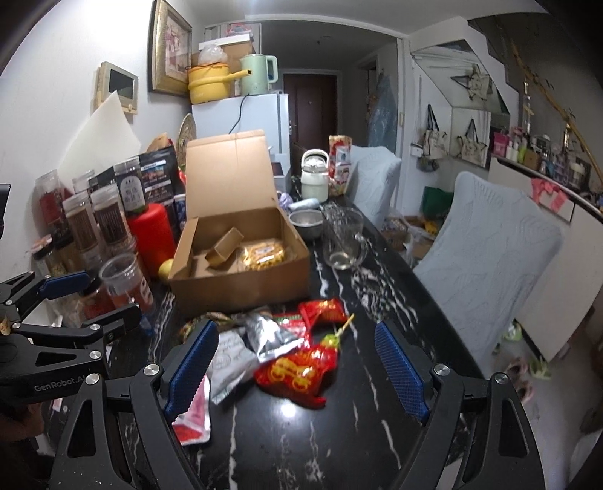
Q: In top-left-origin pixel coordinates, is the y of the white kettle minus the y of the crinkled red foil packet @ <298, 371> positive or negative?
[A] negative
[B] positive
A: A
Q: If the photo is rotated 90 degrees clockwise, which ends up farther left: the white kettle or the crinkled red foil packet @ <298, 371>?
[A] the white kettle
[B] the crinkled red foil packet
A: B
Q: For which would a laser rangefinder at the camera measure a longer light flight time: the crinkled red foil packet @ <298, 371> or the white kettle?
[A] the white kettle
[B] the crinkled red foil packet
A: A
